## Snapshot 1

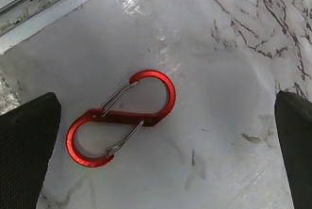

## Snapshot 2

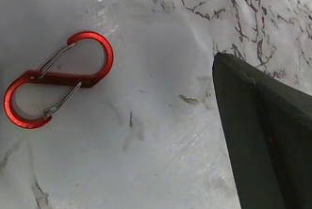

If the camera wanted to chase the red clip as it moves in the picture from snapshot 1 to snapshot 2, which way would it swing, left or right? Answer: left
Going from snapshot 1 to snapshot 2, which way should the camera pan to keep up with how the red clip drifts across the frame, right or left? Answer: left
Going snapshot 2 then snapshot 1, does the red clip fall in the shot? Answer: yes
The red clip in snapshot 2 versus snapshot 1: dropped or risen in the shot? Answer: risen
